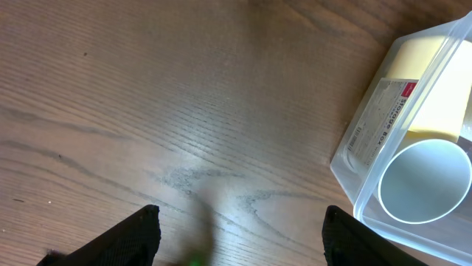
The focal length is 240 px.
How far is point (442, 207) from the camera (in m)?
0.205
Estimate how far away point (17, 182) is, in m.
0.299
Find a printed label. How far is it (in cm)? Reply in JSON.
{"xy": [394, 89], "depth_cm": 20.9}
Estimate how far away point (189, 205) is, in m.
0.306
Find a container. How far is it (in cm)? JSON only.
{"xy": [435, 243], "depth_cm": 20.9}
